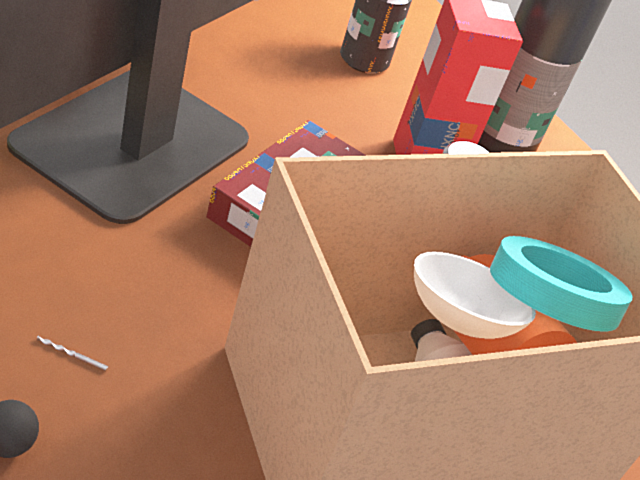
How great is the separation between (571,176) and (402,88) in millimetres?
439

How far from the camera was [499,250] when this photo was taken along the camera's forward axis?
749mm

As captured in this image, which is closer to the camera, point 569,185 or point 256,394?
point 256,394

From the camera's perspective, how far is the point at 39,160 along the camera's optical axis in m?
0.955

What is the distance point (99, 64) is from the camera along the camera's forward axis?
2.904 ft

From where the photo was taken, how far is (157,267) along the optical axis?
2.962ft

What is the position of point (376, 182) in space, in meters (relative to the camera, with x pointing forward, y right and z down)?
(0.753, 0.044, -0.045)

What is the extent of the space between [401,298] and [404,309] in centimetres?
1.8

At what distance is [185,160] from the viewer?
100.8 centimetres

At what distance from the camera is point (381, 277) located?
33.22 inches

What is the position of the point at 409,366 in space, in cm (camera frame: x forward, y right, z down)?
(59.1, 5.5, 7.8)

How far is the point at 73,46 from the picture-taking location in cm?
83.7

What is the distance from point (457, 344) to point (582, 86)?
1.934m

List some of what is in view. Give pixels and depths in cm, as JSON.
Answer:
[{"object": "monitor", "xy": [91, 121], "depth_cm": 101.7}]

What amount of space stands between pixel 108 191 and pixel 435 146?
0.359 meters

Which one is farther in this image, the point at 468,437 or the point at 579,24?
the point at 579,24

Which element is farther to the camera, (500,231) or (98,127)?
(98,127)

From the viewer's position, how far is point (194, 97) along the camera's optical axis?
1.091 meters
